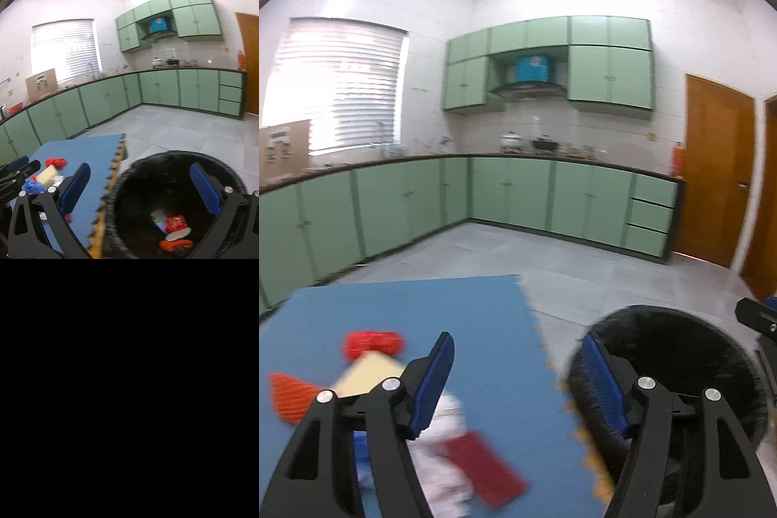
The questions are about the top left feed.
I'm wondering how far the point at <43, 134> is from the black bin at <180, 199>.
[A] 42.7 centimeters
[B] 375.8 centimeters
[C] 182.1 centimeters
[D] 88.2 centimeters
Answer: [C] 182.1 centimeters
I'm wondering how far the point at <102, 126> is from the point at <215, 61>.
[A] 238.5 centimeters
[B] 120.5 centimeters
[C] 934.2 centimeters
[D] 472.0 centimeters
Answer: [A] 238.5 centimeters
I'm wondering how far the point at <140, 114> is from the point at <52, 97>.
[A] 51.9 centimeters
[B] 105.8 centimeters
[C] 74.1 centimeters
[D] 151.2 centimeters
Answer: [D] 151.2 centimeters
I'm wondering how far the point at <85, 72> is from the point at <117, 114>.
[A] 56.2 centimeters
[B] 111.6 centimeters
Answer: [B] 111.6 centimeters
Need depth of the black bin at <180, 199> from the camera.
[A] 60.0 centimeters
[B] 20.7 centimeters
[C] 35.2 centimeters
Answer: [C] 35.2 centimeters
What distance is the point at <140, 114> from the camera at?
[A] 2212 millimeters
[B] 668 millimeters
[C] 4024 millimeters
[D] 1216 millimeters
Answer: [A] 2212 millimeters
